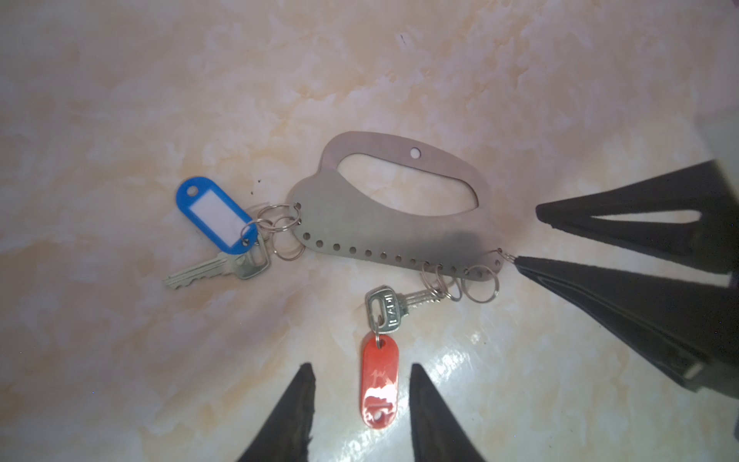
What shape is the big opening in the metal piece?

It is a long, curved opening with rounded ends, like a handle.

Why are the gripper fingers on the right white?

They aren't white; the gripper fingers on the right are black.

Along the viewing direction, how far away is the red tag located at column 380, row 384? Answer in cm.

Its depth is about 15.3 cm.

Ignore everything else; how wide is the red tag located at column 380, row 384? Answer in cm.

Just about 2.3 cm.

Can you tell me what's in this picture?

A flat grey metal holder with a row of small holes lies on a pale mottled surface, with tagged keys on rings attached to it and black gripper fingers reaching in from the edges.

